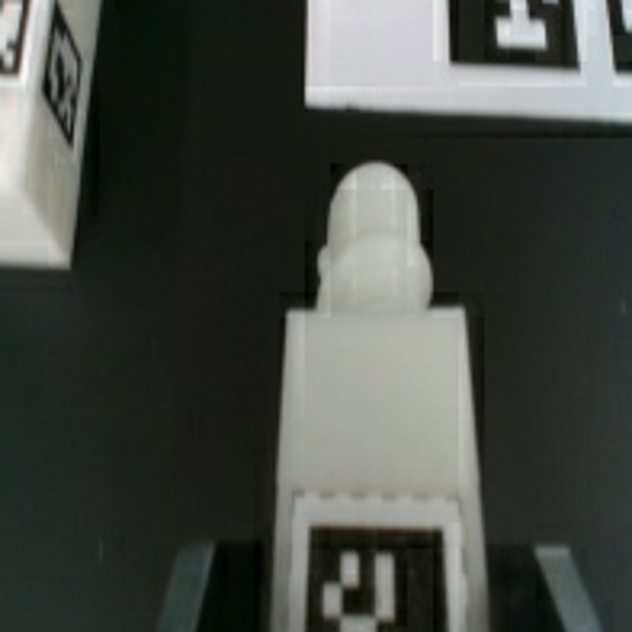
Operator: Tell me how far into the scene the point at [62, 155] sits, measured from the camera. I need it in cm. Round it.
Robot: 16 cm
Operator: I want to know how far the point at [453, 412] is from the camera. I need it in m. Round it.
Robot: 0.07 m
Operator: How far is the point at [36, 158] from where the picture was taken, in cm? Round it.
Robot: 15 cm
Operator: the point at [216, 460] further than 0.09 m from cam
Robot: Yes
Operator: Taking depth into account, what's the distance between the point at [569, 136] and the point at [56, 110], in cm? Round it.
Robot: 17 cm
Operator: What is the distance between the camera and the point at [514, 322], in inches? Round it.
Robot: 6 in
